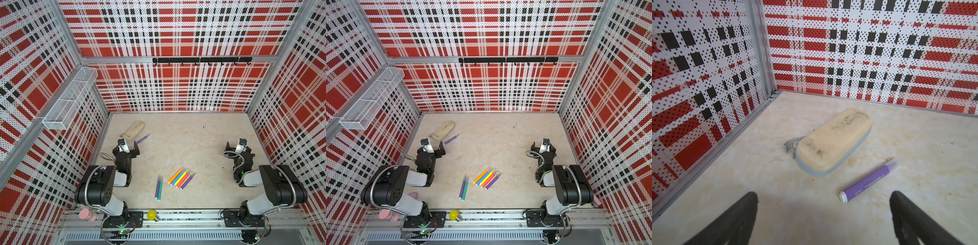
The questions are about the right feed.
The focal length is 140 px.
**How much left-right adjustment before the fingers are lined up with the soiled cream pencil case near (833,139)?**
Right by 1.9 cm

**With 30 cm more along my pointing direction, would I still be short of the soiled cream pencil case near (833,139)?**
No

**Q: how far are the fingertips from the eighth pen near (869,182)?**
About 15.1 cm

